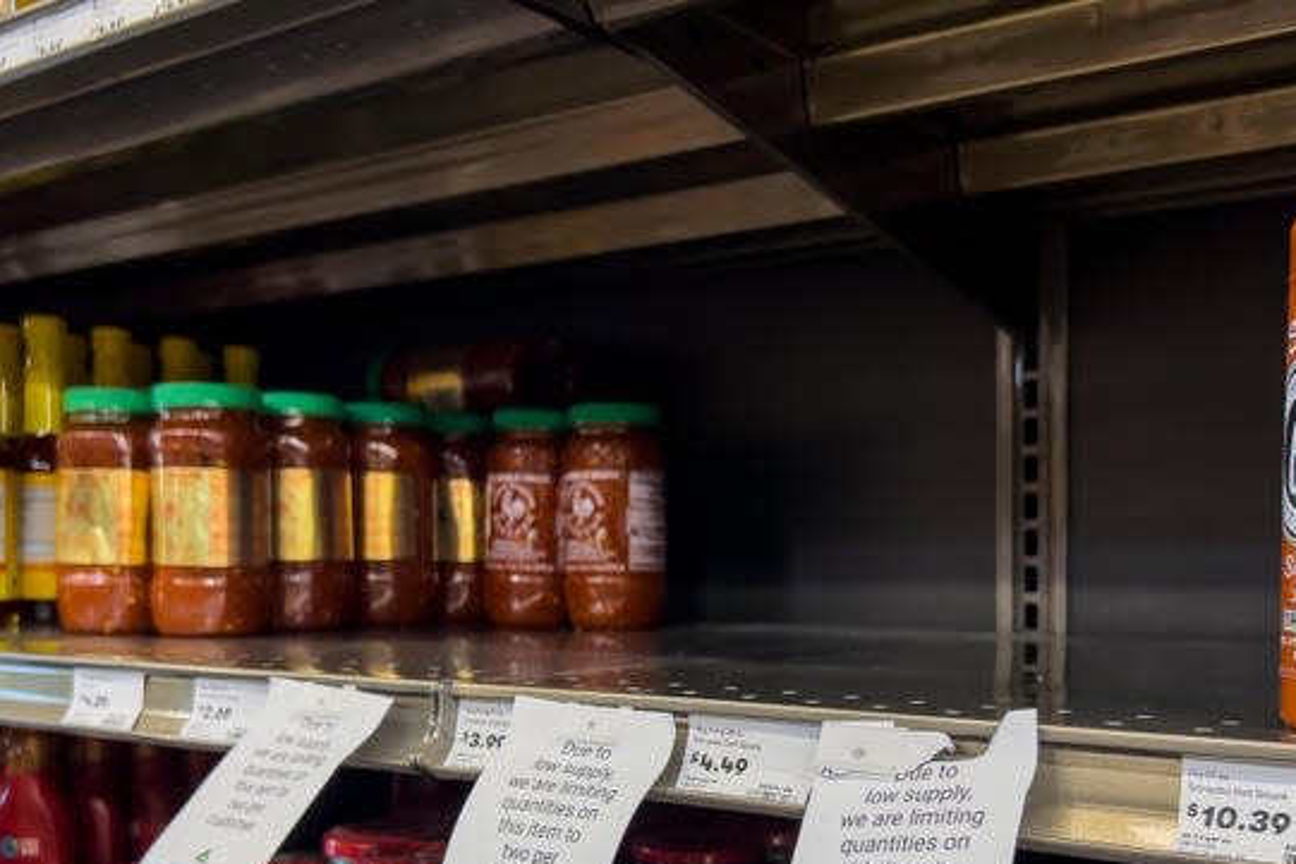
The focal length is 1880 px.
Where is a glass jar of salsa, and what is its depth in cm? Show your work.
Pixel: (209, 510)
Edge pixels: (207, 381), (214, 635)
Size in the image = √((214 - 207)² + (635 - 381)²) = 254 px
Real size ≈ 14.7 cm
Depth = focal length × real size / size in the image = 1880 × 14.7 / 254 = 108.8 cm
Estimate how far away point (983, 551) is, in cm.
114.2
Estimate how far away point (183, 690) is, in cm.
89.6
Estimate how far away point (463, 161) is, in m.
1.11
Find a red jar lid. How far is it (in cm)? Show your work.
Pixel: (695, 850)
Edge pixels: (633, 848), (758, 853)
Size in the image = √((758 - 633)² + (853 - 848)²) = 125 px
Real size ≈ 5.7 cm
Depth = focal length × real size / size in the image = 1880 × 5.7 / 125 = 85.7 cm
